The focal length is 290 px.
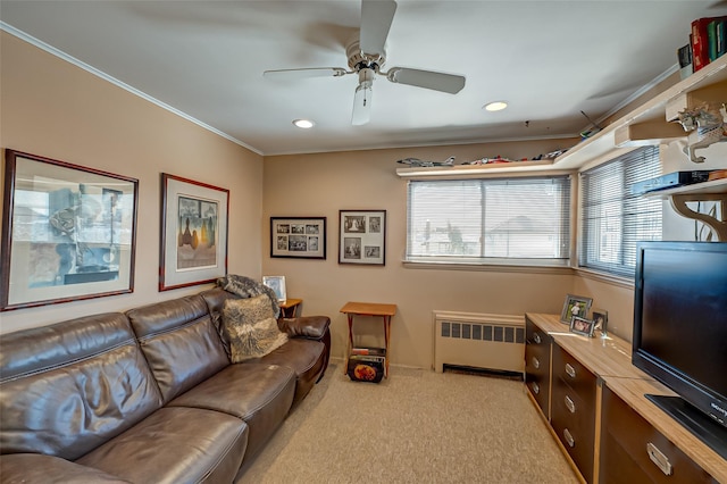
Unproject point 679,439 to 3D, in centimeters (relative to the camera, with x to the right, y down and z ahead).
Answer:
(112, 70, 102)

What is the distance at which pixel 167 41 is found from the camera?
1540mm

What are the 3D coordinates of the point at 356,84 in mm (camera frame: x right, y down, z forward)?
(-50, -1058, 1936)

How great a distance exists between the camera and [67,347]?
1.50 meters

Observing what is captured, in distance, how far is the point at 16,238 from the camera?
1474 millimetres

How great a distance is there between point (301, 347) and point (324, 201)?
1674 mm

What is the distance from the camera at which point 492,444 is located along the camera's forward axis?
2.00 m

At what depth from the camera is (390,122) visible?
2604mm

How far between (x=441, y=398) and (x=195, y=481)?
1991mm

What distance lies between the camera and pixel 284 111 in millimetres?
2385

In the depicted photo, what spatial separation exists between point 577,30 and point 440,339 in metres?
2.67

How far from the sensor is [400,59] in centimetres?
167

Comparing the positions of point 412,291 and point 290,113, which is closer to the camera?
point 290,113

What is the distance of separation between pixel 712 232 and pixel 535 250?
5.16ft

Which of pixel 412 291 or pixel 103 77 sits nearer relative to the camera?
pixel 103 77

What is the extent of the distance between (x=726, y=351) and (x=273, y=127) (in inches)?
124

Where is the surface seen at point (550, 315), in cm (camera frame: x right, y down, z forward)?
(178, 70, 274)

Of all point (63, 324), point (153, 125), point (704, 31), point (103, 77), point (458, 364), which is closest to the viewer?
point (704, 31)

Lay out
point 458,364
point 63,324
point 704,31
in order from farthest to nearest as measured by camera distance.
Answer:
point 458,364, point 63,324, point 704,31

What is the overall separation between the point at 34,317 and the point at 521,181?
385 centimetres

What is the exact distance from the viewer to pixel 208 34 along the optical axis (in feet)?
4.87

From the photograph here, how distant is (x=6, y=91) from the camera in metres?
1.45

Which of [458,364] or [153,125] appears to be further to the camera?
[458,364]
